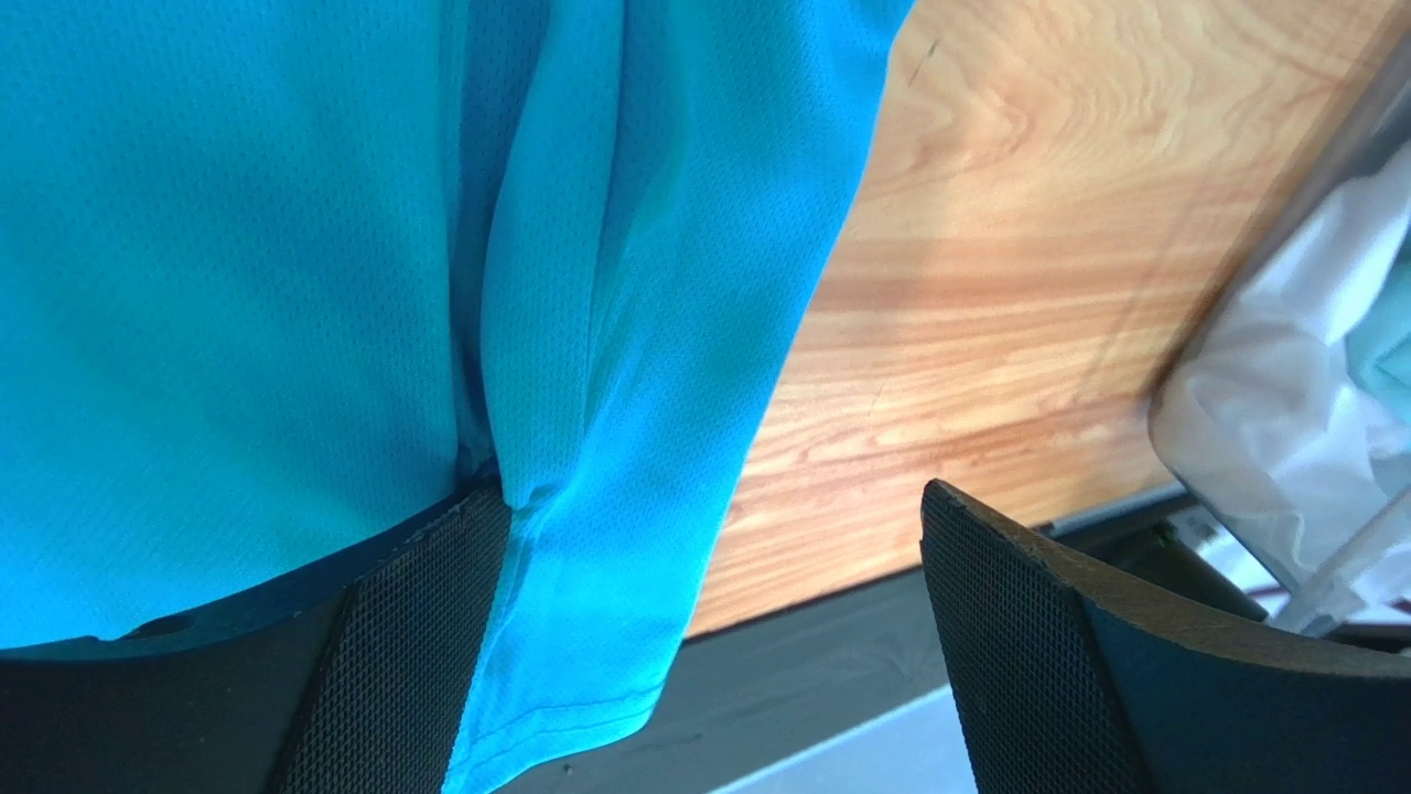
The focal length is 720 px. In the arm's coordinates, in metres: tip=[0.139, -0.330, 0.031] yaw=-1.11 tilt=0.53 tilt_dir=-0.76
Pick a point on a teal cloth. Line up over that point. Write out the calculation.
Teal cloth: pixel (419, 235)
Spot straight below the gripper: (688, 462)
Offset right in the picture ≈ -0.041 m
Offset up in the picture ≈ 0.059 m
Picture right, in the arm's axes = (cos(yaw), sin(yaw)) = (cos(-1.11), sin(-1.11)) = (0.445, -0.896)
Picture up, in the arm's axes = (-sin(yaw), cos(yaw)) = (0.896, 0.445)
Move = offset right × picture right + offset up × picture up = -0.041 × (0.445, -0.896) + 0.059 × (0.896, 0.445) = (0.035, 0.063) m
Goal = tip + move = (0.139, -0.330) + (0.035, 0.063) = (0.174, -0.267) m
Distance to move = √(0.035² + 0.063²) = 0.072 m
Lined up to begin with (within 0.02 m)? 0.072 ≥ 0.02, so no
